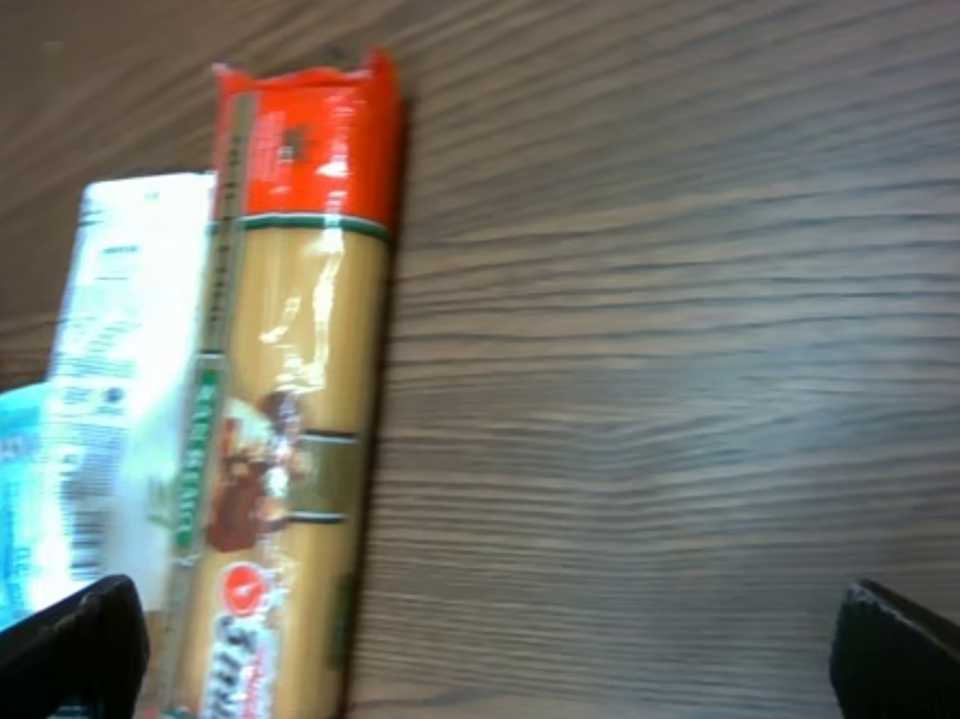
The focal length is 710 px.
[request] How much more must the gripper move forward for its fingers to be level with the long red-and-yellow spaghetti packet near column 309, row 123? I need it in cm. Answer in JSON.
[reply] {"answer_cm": 20.0}
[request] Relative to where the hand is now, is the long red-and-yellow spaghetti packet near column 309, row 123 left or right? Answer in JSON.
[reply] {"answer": "left"}
